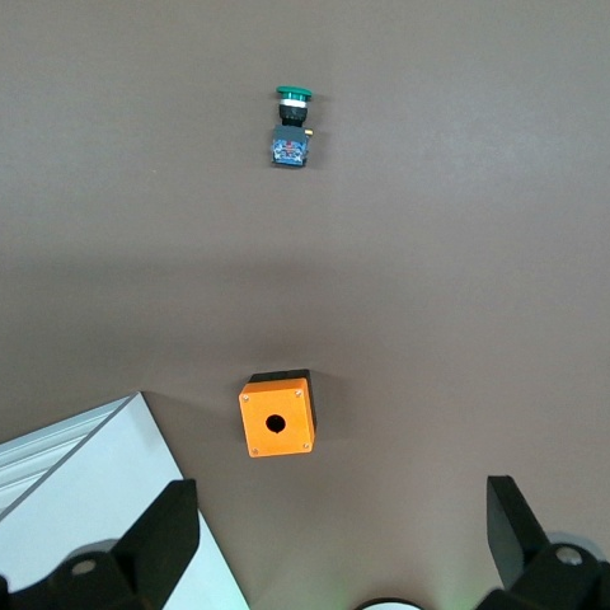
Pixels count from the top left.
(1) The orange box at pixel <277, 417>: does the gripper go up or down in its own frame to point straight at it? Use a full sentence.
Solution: For pointing at the orange box at pixel <277, 417>, the required vertical shift in the gripper's frame is down.
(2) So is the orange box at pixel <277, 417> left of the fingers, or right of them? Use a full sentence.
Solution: In this image, the orange box at pixel <277, 417> sits on the gripper's left.
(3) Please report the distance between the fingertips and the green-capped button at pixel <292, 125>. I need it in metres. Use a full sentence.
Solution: The gap from the gripper tips to the green-capped button at pixel <292, 125> is around 0.444m.
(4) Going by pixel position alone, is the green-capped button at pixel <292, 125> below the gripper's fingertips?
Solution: No.
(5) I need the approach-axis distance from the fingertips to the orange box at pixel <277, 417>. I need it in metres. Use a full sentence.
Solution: Counting only the direction the gripper points, the orange box at pixel <277, 417> is ahead of the jaw tips by 0.387m.
